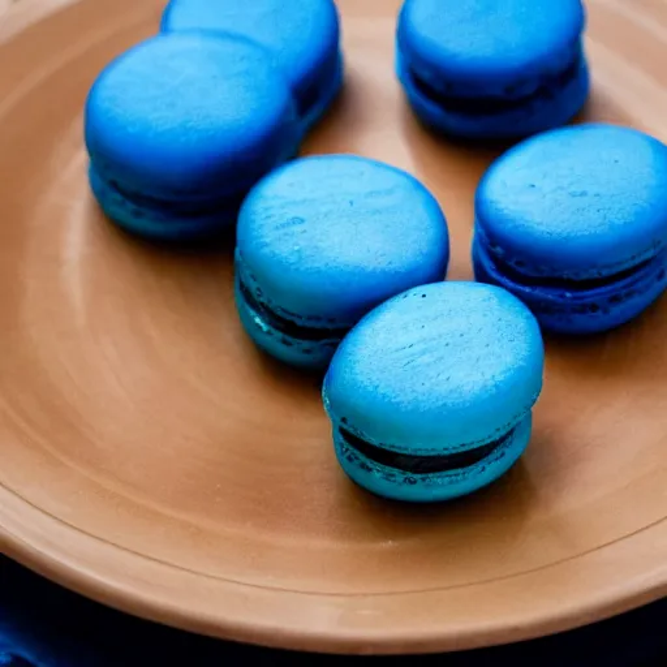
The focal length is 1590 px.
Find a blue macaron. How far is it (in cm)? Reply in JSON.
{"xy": [435, 392], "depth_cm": 31.9}
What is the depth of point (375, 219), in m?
0.356
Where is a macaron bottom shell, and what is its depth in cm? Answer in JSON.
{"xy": [433, 481], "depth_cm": 32.6}
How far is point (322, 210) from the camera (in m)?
0.356
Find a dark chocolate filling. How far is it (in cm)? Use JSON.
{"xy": [566, 280], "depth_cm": 35.4}
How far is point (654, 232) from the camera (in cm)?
35.1
